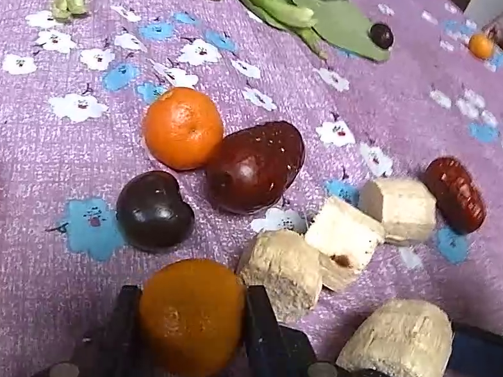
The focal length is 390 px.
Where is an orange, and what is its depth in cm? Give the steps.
Location: (193, 301)
Endpoints: (138, 312), (242, 322)
Apparent span = √((242 - 138)² + (322 - 312)²) = 104 px
Actual span ≈ 2.8 cm
Depth = focal length × actual span / apparent span = 390 × 2.8 / 104 = 10.5 cm
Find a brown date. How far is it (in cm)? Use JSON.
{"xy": [456, 194], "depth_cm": 17.3}
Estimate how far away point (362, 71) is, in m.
0.26
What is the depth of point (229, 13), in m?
0.26
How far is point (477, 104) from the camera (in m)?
0.28
